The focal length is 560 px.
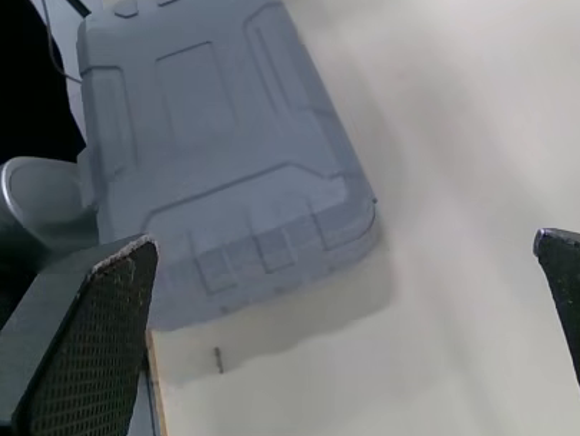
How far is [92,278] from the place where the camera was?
0.076 m

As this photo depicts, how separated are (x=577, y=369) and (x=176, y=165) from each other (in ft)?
0.618

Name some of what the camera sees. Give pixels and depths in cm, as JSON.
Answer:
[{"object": "case", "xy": [219, 148], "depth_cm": 24.5}]

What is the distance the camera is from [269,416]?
8.91 inches

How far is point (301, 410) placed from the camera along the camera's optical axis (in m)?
0.225

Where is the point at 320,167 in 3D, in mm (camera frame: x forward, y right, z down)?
(229, 12, -21)

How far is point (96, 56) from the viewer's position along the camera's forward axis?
0.296 m

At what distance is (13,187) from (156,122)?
0.186 m

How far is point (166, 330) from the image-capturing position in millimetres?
244

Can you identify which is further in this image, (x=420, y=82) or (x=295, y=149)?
(x=420, y=82)

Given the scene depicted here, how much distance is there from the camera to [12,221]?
0.383 meters

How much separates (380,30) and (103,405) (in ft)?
0.925

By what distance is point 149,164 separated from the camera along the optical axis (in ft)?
0.817

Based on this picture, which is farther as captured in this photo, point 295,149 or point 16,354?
point 295,149

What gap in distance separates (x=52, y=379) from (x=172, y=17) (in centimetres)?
27.1

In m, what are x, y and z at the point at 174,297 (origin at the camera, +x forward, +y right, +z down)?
(0.232, -0.048, 0.032)

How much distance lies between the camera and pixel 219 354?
0.784 feet
